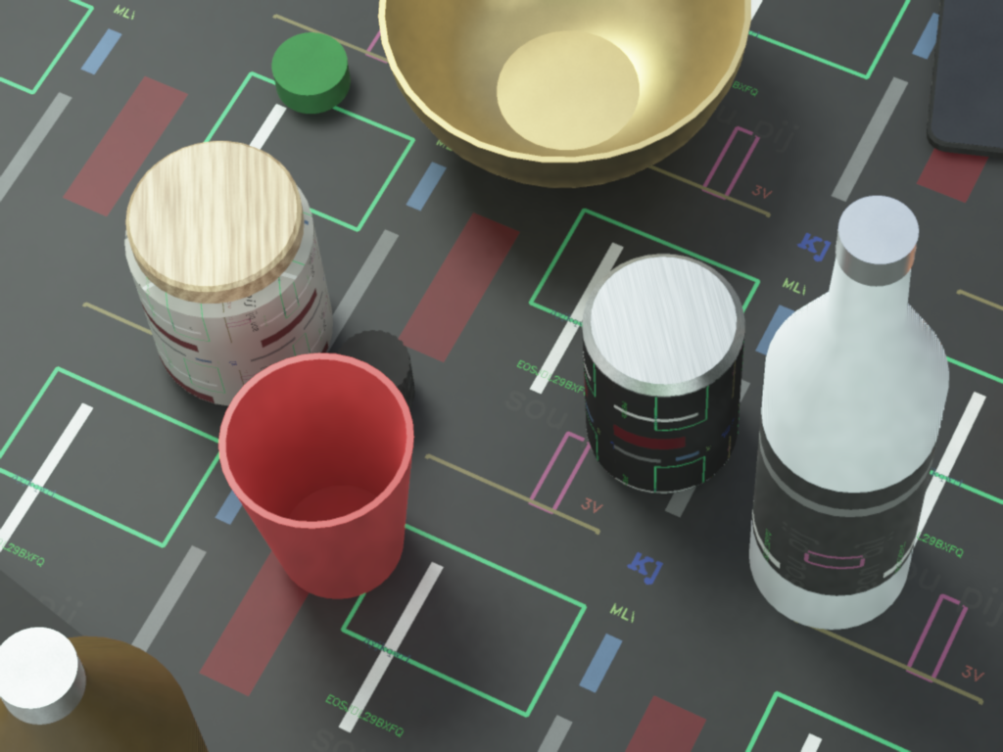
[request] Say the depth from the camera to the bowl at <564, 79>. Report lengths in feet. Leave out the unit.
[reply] 4.6
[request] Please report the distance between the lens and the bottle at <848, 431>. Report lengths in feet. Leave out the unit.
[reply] 3.5
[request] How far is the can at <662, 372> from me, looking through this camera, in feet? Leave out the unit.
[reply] 3.9
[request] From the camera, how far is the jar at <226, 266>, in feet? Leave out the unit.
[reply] 4.0
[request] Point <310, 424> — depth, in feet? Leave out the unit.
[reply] 4.1
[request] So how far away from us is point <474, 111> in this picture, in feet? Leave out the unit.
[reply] 4.5
